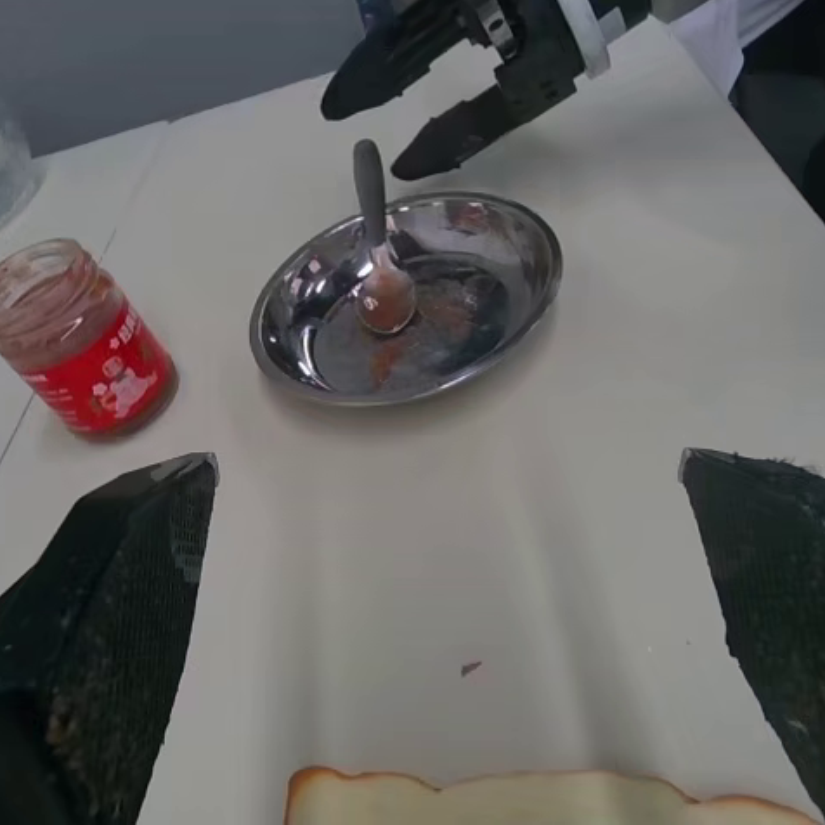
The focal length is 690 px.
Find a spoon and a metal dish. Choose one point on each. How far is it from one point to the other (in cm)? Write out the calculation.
Spoon: at (375, 233), depth: about 32.9 cm
Metal dish: at (496, 321), depth: about 30.2 cm
Offset in the image plane: about 7.1 cm
Depth offset = 32.9 - 30.2 = 2.7 cm
Straight-line distance = sqrt(offset in the image plane^2 + depth offset^2) = sqrt(7.1^2 + 2.7^2) = 7.6 cm
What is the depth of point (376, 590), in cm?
23.9
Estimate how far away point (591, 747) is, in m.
0.186
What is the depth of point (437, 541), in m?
0.245
